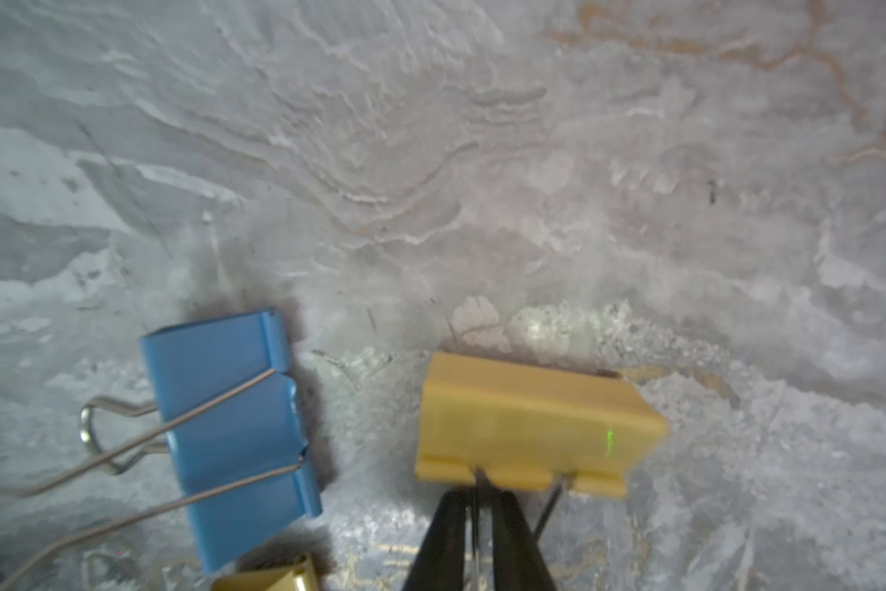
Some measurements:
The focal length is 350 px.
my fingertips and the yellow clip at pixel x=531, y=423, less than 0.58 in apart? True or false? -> false
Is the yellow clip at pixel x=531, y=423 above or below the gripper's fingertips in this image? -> above
